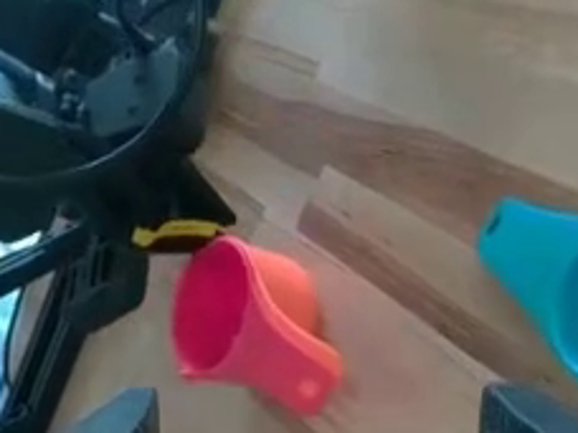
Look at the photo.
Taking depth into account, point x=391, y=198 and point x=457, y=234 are 5.6 centimeters apart.
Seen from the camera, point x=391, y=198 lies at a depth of 45.8 centimeters.
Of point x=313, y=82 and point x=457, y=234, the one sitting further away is point x=313, y=82.
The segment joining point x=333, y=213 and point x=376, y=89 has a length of 7.7 centimeters.
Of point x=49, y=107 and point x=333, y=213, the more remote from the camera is point x=333, y=213.
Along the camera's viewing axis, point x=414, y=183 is 44.7 centimeters out.
